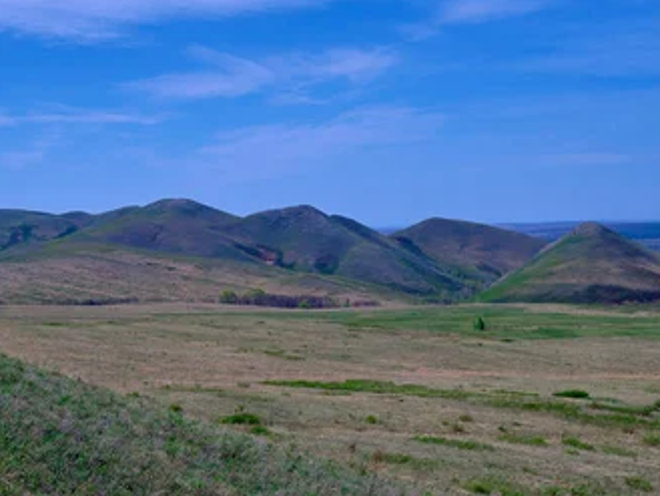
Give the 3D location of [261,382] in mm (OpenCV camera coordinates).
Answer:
(-3692, 7370, 46457)

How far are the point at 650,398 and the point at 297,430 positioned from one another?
29.3 meters

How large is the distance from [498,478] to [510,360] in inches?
1960

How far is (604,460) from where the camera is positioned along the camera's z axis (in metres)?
29.9

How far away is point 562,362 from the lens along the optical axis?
72923mm

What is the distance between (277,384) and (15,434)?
31633 millimetres

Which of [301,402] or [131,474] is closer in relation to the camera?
[131,474]

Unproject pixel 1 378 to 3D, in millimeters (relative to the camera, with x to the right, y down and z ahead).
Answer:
(-7458, 2977, 19628)

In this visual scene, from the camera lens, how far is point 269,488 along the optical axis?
1597 cm

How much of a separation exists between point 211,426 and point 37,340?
40596 mm

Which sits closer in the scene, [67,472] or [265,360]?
[67,472]

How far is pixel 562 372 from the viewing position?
6657cm

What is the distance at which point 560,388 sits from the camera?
53242mm

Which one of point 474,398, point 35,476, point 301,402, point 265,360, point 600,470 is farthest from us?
point 265,360

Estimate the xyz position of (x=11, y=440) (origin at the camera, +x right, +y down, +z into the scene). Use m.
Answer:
(-5.23, 3.18, 14.19)

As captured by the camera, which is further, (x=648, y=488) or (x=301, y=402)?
(x=301, y=402)

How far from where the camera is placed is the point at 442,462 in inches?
1009

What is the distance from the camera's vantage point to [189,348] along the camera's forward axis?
64.7 m

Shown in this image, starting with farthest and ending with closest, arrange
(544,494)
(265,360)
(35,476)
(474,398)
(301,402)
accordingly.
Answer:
(265,360)
(474,398)
(301,402)
(544,494)
(35,476)

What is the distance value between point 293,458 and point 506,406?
986 inches

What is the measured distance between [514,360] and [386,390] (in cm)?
2938

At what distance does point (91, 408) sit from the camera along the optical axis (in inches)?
747

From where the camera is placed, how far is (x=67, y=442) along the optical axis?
49.2 ft
